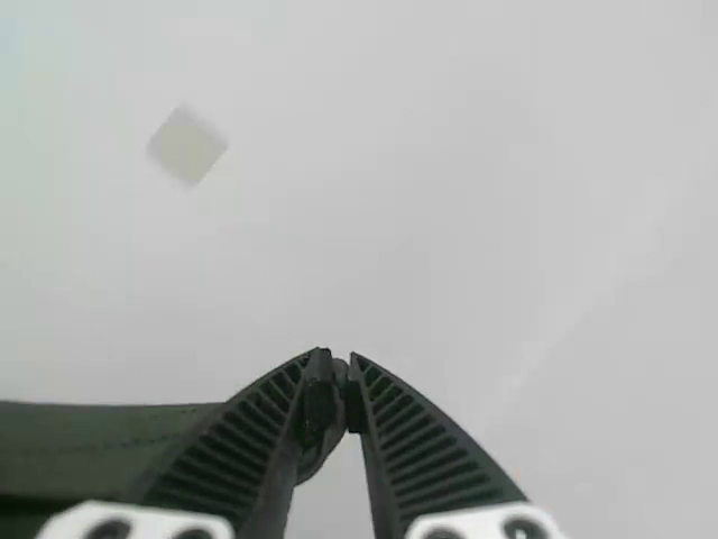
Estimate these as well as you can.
<question>depth check: point x=80, y=67 vs point x=699, y=211, which is farther</question>
<answer>point x=699, y=211</answer>
<question>What depth does the camera see point x=668, y=347 at, in inches? No need to be exact. Number only.</question>
<answer>23</answer>
<question>Give me the depth of point x=670, y=158. In inches, please. No need to be exact. Number only.</question>
<answer>22</answer>
<question>Distance from point x=699, y=211 to point x=82, y=163, in inches? No need to be exact. Number only.</question>
<answer>26</answer>
<question>How far is point x=94, y=244 away from point x=185, y=64, in inches? No need to be exact. Number only.</question>
<answer>8</answer>
